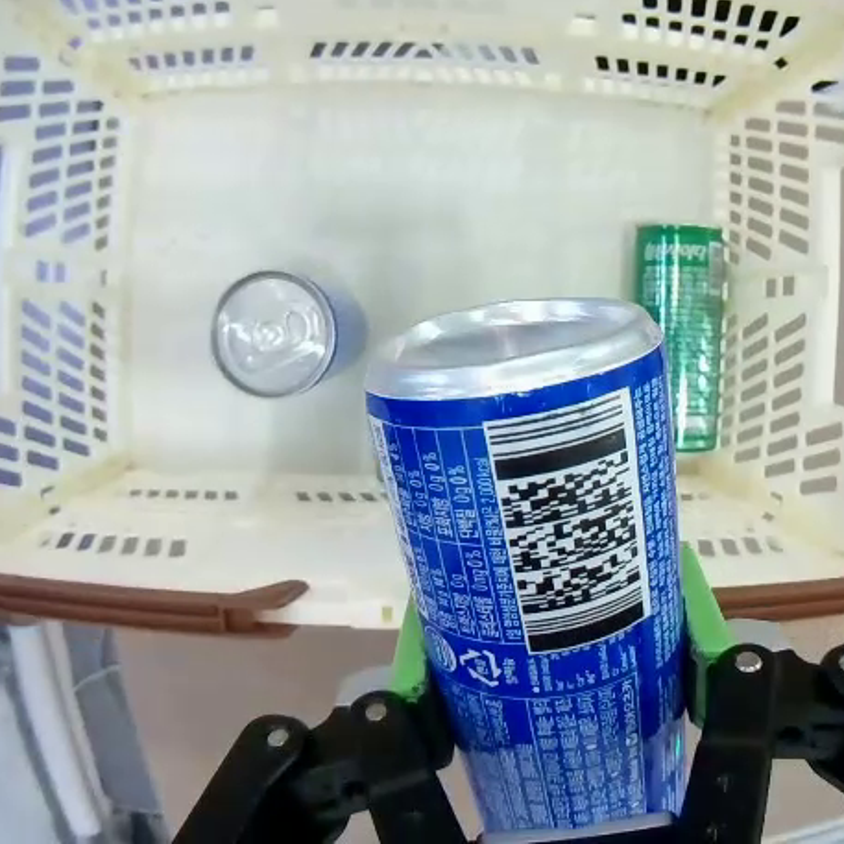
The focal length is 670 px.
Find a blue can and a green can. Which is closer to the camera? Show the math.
Blue can: at (543, 567), depth ~ 9.8 cm
Green can: at (684, 333), depth ~ 35.8 cm
Depths: 9.8 < 35.8
Closer to the camera: blue can
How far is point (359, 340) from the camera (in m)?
0.383
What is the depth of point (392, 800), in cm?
8.3
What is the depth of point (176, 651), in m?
0.396
